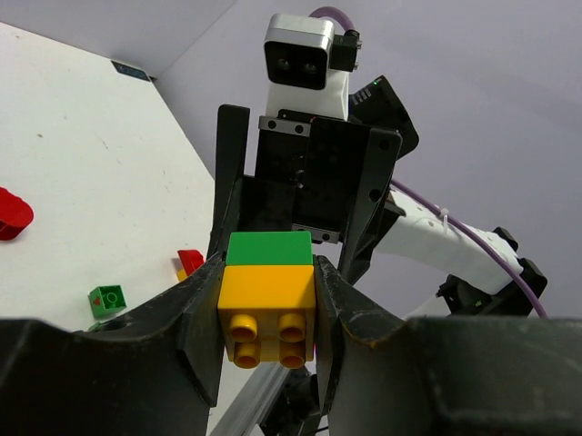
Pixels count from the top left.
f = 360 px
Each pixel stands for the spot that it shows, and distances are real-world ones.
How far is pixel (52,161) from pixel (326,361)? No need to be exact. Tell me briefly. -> Best guess: 55 cm.
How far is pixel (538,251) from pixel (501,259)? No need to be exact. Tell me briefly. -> Best guess: 41 cm.
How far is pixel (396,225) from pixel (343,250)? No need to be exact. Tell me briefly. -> Best guess: 17 cm.
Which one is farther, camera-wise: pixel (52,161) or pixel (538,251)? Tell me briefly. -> I'd go with pixel (538,251).
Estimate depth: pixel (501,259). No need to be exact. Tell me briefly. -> Maybe 40 cm.
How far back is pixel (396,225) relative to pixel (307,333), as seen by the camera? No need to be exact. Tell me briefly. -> Around 24 cm deeper.
